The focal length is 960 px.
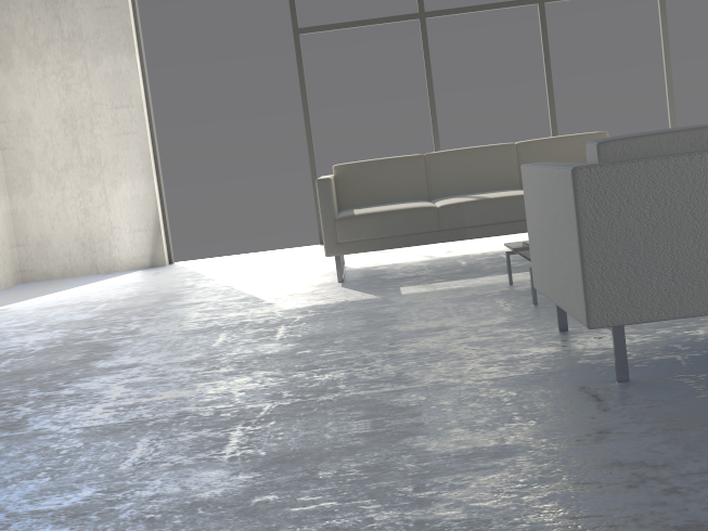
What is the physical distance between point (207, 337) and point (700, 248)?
224 cm

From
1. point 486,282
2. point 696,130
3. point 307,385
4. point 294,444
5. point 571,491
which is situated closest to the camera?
point 571,491

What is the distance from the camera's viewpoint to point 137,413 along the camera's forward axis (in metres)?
2.94

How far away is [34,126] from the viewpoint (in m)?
7.66

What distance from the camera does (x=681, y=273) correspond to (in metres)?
2.57

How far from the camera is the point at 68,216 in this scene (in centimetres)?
774

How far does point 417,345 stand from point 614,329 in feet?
3.16

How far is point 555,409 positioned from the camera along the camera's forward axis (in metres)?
2.44

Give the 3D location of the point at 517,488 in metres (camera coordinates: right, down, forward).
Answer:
(0.33, 0.44, 1.93)

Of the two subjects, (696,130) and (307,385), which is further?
(307,385)

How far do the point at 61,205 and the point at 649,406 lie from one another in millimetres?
6253

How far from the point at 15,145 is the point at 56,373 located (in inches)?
175

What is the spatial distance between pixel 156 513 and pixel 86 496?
25cm

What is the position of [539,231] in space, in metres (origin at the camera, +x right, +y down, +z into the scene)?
(0.60, -0.11, 3.12)

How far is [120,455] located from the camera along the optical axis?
250cm

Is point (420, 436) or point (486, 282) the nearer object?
point (420, 436)

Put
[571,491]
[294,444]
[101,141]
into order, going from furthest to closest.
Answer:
1. [101,141]
2. [294,444]
3. [571,491]

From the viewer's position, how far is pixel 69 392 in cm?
335

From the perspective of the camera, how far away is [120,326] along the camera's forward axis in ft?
15.6

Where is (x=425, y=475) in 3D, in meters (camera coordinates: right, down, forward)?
(0.15, 0.45, 2.07)

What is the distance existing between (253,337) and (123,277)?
138 inches

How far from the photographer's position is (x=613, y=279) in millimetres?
2567

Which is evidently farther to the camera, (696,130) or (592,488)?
(696,130)
